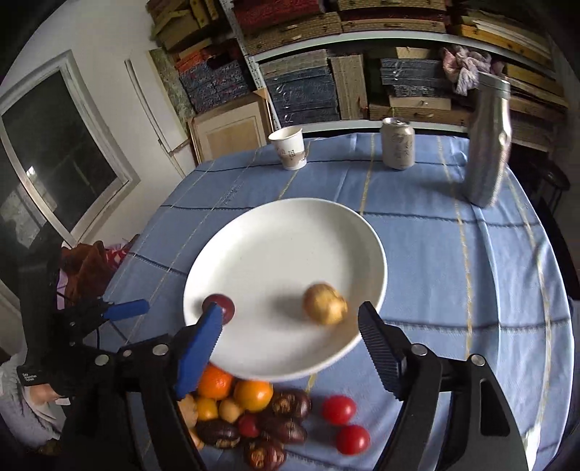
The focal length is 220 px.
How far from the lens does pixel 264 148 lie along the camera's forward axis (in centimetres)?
57.6

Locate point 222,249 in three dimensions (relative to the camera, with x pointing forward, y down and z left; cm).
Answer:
(33.3, 0.3, 10.6)

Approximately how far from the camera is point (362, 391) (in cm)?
17.5

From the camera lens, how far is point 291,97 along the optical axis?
3.599 feet

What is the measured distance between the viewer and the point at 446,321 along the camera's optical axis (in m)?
0.189

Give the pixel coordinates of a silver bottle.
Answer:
[488,145]

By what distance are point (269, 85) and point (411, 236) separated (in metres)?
1.266

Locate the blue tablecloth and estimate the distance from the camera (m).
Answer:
(453,272), 0.220 m

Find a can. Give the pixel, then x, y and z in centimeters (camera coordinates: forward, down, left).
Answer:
(398, 143), at (33.1, -18.2, -18.8)

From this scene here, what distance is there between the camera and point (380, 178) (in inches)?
14.62

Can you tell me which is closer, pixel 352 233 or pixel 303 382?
pixel 303 382

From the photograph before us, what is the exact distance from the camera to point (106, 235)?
959 mm

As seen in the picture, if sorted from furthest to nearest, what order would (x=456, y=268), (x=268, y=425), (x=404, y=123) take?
(x=404, y=123) > (x=456, y=268) > (x=268, y=425)

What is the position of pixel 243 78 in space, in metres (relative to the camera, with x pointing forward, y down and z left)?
(1.087, -1.062, 0.300)

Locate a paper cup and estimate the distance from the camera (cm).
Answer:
(290, 149), 43.2 cm

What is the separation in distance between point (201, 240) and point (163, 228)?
0.155m

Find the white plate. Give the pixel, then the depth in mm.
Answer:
(254, 254), 325 mm

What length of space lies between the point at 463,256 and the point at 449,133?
1123mm

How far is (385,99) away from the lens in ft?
3.250

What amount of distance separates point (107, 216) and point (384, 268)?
1409mm

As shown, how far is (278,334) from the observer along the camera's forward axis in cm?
23.4

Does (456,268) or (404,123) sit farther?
(404,123)
